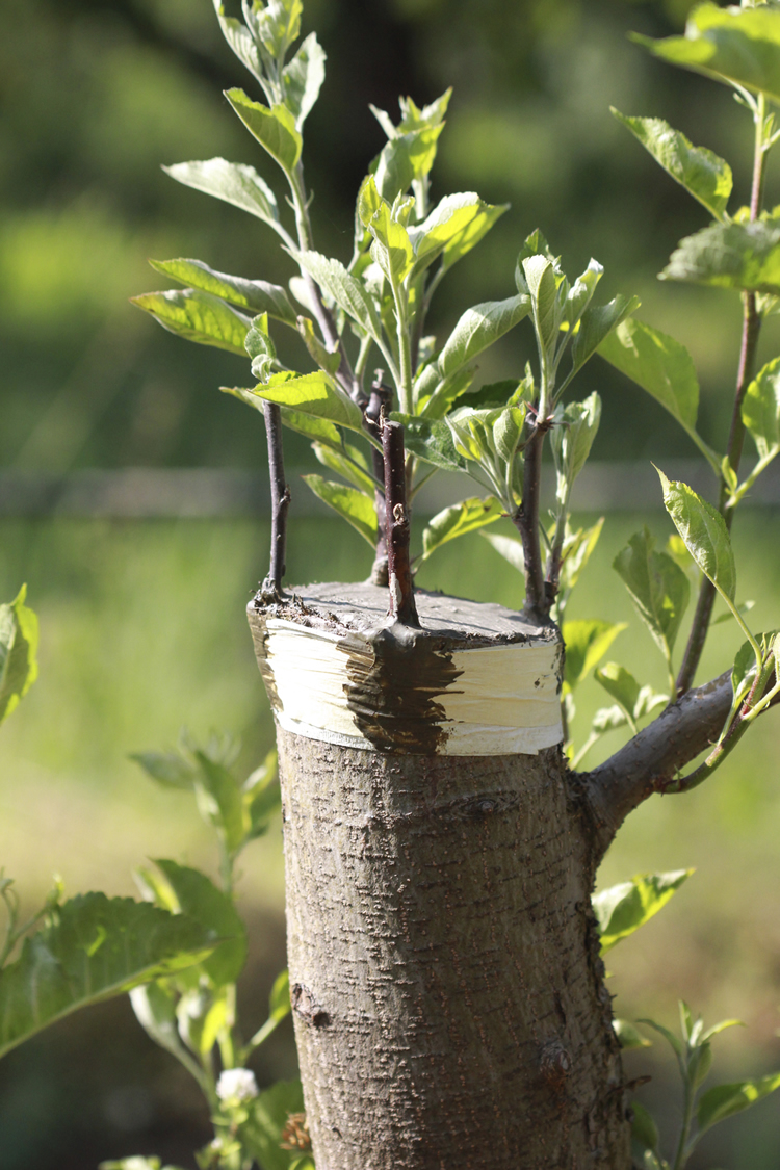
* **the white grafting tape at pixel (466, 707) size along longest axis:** 9.6 centimeters
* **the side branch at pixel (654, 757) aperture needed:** 2.0 centimeters
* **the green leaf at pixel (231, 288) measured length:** 5.5 centimeters
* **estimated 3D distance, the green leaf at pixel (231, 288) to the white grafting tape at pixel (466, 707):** 17.0 centimeters
